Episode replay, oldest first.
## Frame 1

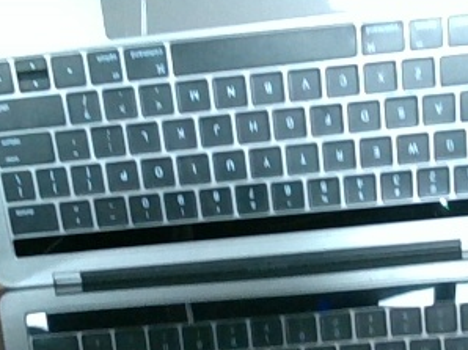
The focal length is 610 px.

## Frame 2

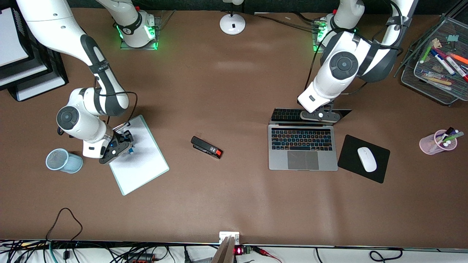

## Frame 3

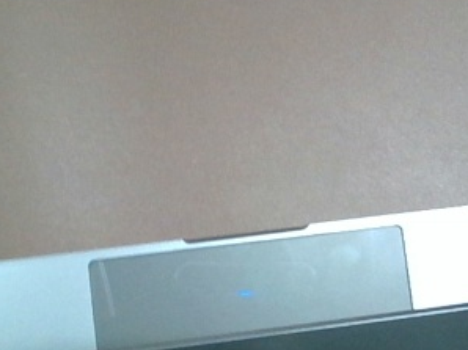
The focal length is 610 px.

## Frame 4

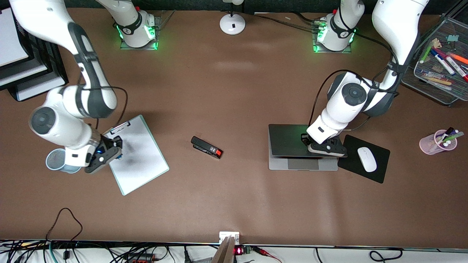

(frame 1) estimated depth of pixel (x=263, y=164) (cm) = 31.4
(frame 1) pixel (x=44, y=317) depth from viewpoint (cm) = 29.9
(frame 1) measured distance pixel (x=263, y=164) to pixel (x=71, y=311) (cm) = 12.0
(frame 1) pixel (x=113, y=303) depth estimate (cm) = 30.4
